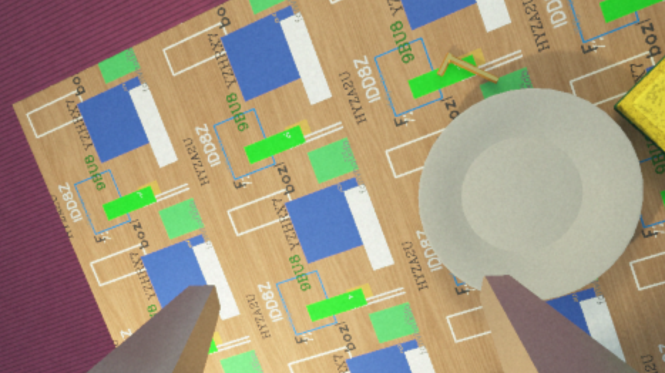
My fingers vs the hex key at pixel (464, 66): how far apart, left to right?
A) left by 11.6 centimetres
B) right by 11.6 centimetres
B
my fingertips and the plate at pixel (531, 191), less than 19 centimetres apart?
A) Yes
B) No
B
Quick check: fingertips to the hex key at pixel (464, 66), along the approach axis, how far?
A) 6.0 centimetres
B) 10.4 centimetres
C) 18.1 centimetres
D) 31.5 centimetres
D
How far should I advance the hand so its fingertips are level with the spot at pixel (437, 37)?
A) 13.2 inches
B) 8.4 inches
A
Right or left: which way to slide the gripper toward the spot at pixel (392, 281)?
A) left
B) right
B
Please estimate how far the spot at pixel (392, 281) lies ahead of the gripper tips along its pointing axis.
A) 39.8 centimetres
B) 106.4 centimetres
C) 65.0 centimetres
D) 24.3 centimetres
D
